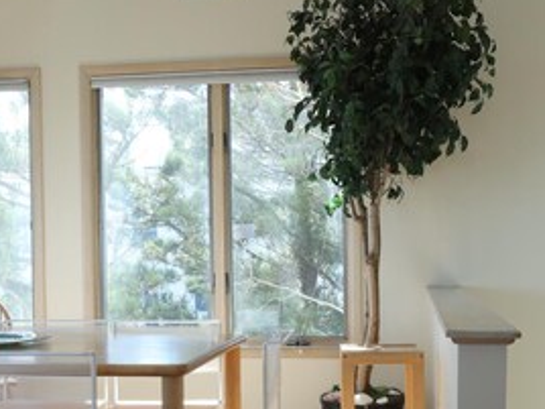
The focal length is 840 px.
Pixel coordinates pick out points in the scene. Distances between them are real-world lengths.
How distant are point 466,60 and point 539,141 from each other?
74 centimetres

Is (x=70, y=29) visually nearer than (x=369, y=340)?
No

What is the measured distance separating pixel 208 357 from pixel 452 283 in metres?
1.87

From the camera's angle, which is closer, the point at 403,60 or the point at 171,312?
the point at 403,60

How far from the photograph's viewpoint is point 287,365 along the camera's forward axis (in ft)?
13.8

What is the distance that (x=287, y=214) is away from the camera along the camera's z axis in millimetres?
4317

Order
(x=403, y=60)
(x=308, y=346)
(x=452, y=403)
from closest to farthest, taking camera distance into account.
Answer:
(x=452, y=403), (x=403, y=60), (x=308, y=346)

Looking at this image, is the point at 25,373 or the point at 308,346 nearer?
the point at 25,373

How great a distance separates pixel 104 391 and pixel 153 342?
1.82ft

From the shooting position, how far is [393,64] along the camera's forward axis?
136 inches

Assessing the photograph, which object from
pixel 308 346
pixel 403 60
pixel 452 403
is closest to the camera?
pixel 452 403

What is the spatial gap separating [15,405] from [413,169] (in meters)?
1.87

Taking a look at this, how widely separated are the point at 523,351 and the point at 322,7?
1.90 metres

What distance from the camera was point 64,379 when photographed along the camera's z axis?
8.31 feet

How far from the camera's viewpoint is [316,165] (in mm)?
4285

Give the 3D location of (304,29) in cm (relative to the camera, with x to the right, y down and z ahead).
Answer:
(15, -80, 395)

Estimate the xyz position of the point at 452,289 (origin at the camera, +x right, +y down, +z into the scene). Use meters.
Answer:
(0.84, 0.40, 3.88)

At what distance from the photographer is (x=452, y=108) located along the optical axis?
4.09 m

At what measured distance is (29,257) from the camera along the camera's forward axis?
4490 mm

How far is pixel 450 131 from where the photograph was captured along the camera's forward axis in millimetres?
3626

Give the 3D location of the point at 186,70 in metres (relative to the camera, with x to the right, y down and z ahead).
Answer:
(-0.44, -0.67, 4.33)

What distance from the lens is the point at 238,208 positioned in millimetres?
4356

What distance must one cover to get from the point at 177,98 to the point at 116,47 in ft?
1.32
